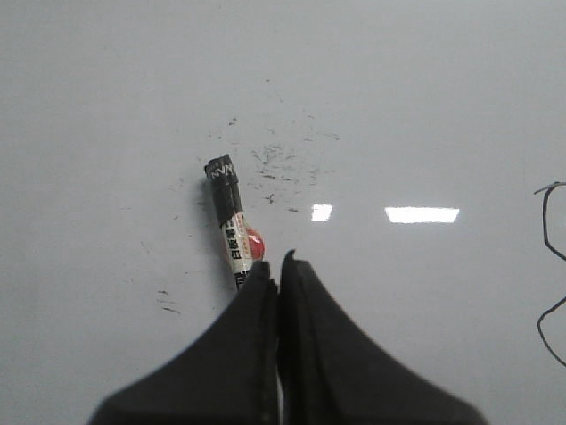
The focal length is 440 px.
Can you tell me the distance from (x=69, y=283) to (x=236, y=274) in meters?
0.125

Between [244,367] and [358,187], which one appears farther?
[358,187]

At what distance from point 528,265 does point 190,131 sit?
0.267m

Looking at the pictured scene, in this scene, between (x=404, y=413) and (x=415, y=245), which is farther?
(x=415, y=245)

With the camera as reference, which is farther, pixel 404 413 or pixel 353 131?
pixel 353 131

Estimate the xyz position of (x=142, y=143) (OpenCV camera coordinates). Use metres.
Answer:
(-0.105, -0.052, 0.326)

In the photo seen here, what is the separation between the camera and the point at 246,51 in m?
0.331

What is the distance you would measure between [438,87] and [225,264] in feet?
0.684

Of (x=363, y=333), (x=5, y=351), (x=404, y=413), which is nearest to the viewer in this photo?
(x=404, y=413)

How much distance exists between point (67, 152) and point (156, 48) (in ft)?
0.336

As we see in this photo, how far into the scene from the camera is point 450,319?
31.8 centimetres

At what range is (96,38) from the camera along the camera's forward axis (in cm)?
33.0

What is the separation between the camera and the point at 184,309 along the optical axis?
1.040 ft

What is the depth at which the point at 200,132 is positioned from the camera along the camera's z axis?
0.327 meters

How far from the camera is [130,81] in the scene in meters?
0.329

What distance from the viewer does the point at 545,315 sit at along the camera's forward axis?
31.9cm

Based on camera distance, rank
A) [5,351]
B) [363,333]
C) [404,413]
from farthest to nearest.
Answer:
[5,351]
[363,333]
[404,413]

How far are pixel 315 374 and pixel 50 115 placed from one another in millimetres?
327

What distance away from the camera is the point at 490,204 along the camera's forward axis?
1.067 feet

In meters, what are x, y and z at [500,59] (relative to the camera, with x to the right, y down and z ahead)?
(0.167, -0.117, 0.333)

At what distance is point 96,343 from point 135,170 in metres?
0.125

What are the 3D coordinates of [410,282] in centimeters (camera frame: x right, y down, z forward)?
(9.2, 5.0, 31.9)

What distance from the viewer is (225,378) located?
0.066m
